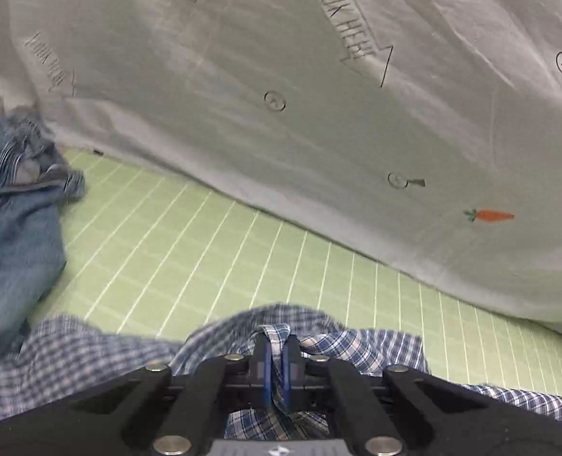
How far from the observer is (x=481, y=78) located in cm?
31.5

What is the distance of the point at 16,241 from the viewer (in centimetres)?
31.6

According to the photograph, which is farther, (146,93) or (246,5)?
(146,93)

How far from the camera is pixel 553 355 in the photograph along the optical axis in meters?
0.489

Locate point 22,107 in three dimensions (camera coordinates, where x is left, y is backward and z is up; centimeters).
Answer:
(46.3, -49.5, 23.0)

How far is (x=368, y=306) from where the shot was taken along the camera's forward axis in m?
0.449

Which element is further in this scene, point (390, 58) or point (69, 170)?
point (69, 170)

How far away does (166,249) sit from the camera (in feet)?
1.370

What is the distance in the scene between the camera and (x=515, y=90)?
0.305 meters

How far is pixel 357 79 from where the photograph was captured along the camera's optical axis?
14.56 inches

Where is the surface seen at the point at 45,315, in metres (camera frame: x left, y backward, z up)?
(0.241, -0.298, -0.085)

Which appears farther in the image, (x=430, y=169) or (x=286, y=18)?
(x=430, y=169)

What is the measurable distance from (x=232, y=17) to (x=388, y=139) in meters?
0.241

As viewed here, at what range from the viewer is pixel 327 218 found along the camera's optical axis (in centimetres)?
52.1

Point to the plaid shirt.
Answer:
(355, 347)

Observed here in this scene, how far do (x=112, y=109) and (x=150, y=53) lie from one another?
0.432ft

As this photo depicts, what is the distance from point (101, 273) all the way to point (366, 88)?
362mm

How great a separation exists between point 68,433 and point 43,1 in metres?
0.633
